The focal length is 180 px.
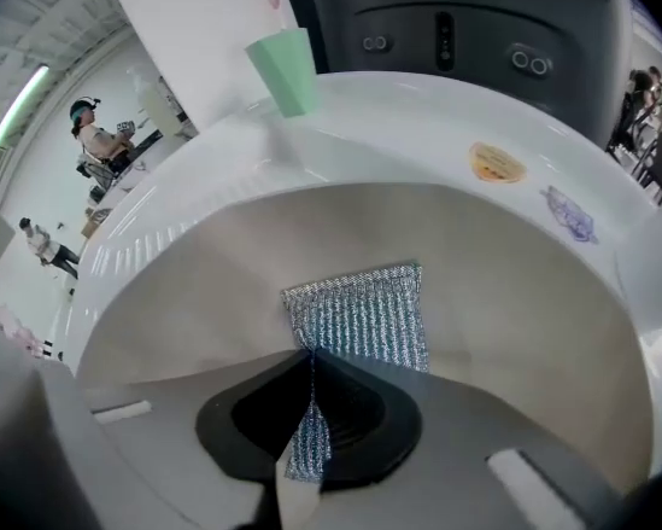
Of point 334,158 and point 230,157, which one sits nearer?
point 334,158

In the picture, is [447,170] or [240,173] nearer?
[447,170]

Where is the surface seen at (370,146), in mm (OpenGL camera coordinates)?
(32, 90, -123)

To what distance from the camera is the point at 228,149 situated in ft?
0.658

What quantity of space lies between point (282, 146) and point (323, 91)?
9.8cm

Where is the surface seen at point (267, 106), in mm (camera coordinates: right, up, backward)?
(-92, 238, -209)

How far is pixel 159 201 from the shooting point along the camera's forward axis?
189 mm

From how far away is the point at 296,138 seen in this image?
18.5 centimetres

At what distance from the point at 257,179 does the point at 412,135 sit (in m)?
0.187

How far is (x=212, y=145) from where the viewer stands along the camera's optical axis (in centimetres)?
19.6

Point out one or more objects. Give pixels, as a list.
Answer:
- pan [508, 308]
- scrubber [363, 313]
- round orange sticker [496, 163]
- green cup [285, 71]

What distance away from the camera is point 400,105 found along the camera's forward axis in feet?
0.435

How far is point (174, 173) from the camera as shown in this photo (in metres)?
0.187

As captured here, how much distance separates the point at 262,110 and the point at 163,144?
1.434 feet

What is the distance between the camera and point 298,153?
0.655 feet

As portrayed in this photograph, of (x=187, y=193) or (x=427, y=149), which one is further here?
(x=187, y=193)

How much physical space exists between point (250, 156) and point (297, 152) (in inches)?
3.00

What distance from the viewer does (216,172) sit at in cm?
20.7
